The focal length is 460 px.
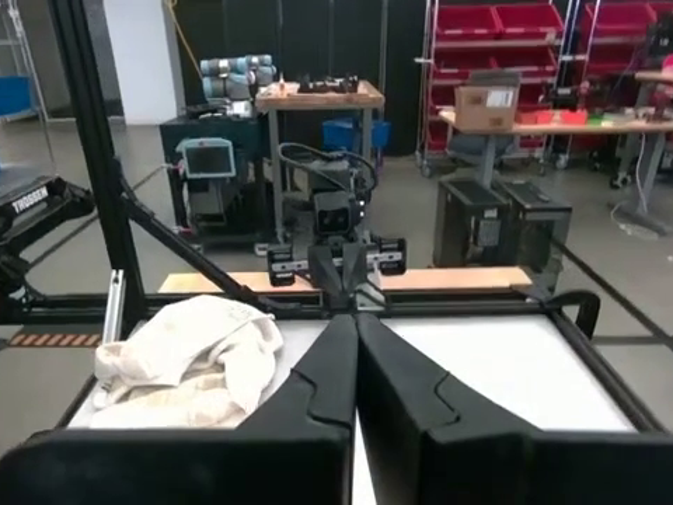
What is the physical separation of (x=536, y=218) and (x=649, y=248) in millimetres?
1182

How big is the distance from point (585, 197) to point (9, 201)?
3.896 m

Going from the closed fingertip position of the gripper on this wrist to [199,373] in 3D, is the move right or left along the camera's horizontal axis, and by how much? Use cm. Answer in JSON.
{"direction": "left", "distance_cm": 19.6}

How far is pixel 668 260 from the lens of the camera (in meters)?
2.703

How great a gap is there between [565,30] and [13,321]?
445.9 centimetres

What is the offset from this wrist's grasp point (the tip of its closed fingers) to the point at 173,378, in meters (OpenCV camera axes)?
(-0.220, 0.145, 0.474)

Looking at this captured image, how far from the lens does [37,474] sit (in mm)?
34

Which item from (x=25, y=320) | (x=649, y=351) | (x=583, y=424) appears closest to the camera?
(x=583, y=424)

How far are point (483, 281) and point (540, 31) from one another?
3.805 metres

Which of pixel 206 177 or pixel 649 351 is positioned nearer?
pixel 649 351

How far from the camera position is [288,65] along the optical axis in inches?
159.79

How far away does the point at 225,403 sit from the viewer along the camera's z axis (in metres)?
0.552

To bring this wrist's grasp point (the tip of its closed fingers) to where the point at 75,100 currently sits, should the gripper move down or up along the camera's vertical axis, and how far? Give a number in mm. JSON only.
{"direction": "up", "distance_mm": 240}

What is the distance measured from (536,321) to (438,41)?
370.7cm

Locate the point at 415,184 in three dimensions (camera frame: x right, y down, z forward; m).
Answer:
(0.687, -0.594, 4.019)

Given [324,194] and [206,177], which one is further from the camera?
[206,177]

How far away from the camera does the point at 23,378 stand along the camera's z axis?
1.859 meters

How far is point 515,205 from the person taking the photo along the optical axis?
2231mm

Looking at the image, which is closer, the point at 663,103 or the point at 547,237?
the point at 547,237

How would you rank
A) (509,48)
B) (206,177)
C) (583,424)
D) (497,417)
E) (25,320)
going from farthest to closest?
1. (509,48)
2. (206,177)
3. (25,320)
4. (583,424)
5. (497,417)

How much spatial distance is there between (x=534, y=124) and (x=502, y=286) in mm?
2279

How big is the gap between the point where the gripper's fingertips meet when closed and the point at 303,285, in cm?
76.6

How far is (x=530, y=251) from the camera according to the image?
7.530 ft

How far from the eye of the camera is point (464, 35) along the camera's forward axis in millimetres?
3881

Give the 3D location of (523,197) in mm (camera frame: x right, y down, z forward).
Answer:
(928, -275, 2302)

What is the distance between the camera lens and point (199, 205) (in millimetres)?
2802

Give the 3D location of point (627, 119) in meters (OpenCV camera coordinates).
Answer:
(1.782, -0.813, 2.858)
